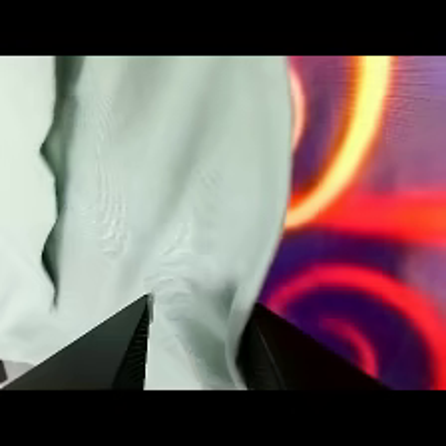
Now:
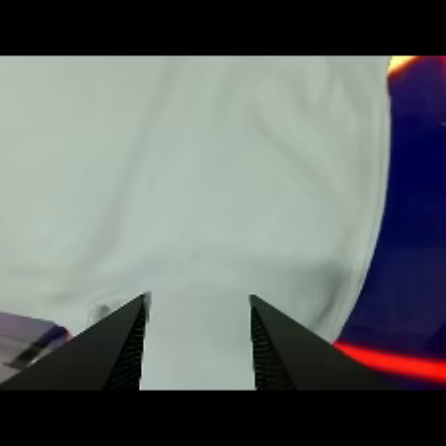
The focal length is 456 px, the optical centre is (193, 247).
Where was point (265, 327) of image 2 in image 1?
on the gripper
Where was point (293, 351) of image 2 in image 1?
on the gripper
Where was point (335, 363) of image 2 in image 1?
on the gripper
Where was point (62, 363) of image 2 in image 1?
on the gripper
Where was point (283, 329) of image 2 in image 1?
on the gripper
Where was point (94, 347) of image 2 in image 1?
on the gripper
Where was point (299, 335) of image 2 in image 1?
on the gripper
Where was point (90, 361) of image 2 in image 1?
on the gripper
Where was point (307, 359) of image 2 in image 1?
on the gripper
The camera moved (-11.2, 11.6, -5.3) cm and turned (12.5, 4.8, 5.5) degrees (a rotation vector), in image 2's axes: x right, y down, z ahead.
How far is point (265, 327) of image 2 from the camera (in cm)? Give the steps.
Same point in image 1: it moves with the camera, so can't triangulate
Depth by eye ≈ 16.8 cm
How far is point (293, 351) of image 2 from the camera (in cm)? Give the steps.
Same point in image 1: it moves with the camera, so can't triangulate
Depth by eye ≈ 14.5 cm
